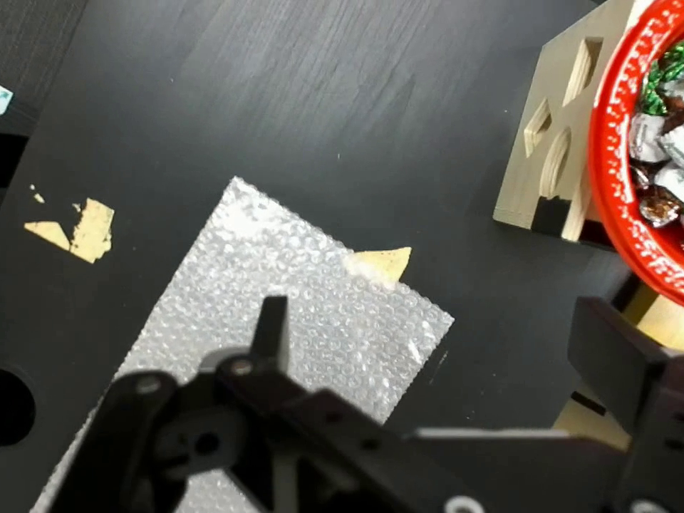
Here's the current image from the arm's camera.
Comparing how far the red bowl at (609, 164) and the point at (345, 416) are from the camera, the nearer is the point at (345, 416).
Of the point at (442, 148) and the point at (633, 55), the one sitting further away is the point at (442, 148).
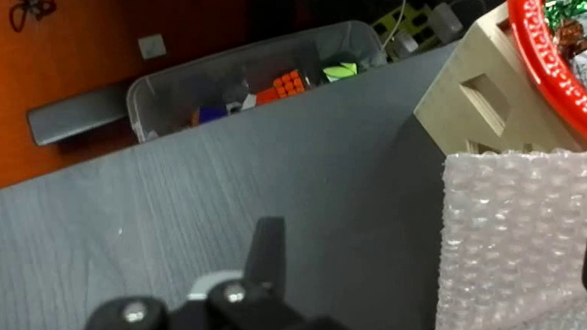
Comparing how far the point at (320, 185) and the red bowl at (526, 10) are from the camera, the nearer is the red bowl at (526, 10).
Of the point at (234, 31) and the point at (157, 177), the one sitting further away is the point at (234, 31).
